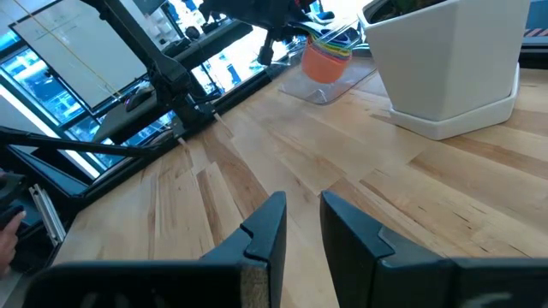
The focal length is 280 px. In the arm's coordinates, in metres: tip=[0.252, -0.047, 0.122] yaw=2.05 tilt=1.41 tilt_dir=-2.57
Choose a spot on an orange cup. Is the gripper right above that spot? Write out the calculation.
Orange cup: pixel (322, 68)
Spot straight below the gripper: below the image
Gap right in the image ≈ 0.033 m
Gap up in the image ≈ 0.399 m
Image right, in the arm's axes = (cos(yaw), sin(yaw)) = (cos(2.05), sin(2.05)) = (-0.461, 0.887)
Image up, in the arm's axes = (-sin(yaw), cos(yaw)) = (-0.887, -0.461)
Move = gap right × image right + gap up × image up = 0.033 × (-0.461, 0.887) + 0.399 × (-0.887, -0.461) = (-0.369, -0.155) m
Target = tip + move = (0.252, -0.047) + (-0.369, -0.155) = (-0.117, -0.202) m
Length of the move = √((-0.369)² + (-0.155)²) = 0.400 m
Lined up (within 0.02 m)? 0.400 ≥ 0.02, so no
